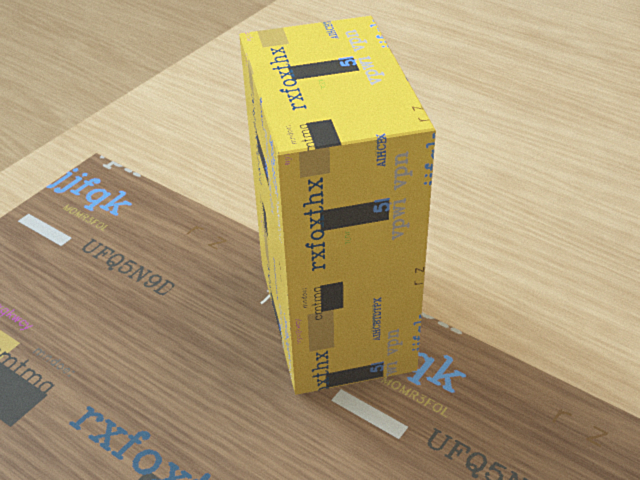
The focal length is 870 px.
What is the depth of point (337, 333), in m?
0.401
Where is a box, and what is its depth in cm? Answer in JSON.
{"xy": [339, 198], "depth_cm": 34.7}
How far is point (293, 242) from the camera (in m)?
0.357
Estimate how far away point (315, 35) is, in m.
0.389
